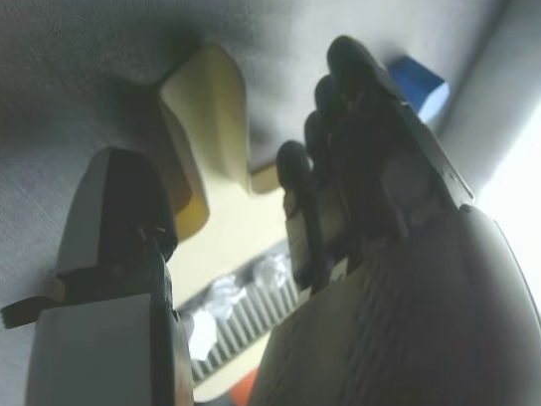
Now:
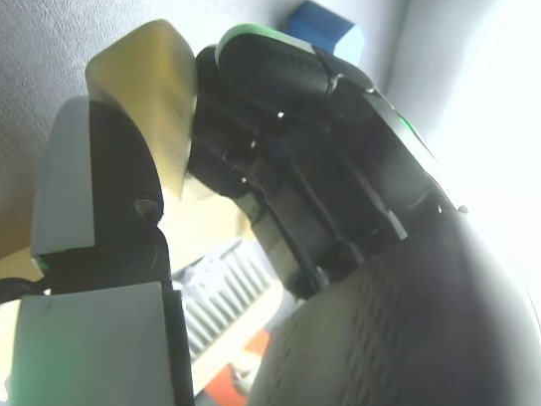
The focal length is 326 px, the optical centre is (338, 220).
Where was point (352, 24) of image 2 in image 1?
[442, 80]
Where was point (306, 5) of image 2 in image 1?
[405, 60]
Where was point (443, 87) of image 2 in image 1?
[495, 138]
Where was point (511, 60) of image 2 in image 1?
out of view
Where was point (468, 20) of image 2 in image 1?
[529, 85]
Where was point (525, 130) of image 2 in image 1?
out of view
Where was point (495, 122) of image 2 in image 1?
[540, 177]
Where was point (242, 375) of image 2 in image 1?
hidden
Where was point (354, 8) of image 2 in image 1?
[436, 65]
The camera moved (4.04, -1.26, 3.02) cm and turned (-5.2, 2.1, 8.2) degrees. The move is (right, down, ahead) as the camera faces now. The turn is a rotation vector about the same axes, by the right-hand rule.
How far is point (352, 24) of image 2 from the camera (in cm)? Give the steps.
Match in image 1: (442, 80)
Lens distortion: small
With the camera's turn undone = (442, 80) rotated by (5.2, -2.1, -8.2) degrees = (410, 32)
Shift in x = 410 - 352 = 58 px
Pixels from centre = 410 - 338 = 72 px
Depth = (focal length × move right - pixels from centre × move ahead) / shift = (326 × 4.04 - 72 × 3.02) / 58 = (1317.04 - 217.44) / 58 = 1099.6 / 58 = 19.0 cm
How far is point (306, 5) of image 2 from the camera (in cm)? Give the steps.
Match in image 1: (405, 60)
Lens distortion: small
With the camera's turn undone = (405, 60) rotated by (5.2, -2.1, -8.2) degrees = (369, 15)
Shift in x = 369 - 306 = 63 px
Pixels from centre = 369 - 338 = 31 px
Depth = (focal length × move right - pixels from centre × move ahead) / shift = (326 × 4.04 - 31 × 3.02) / 63 = (1317.04 - 93.62) / 63 = 1223.42 / 63 = 19.4 cm
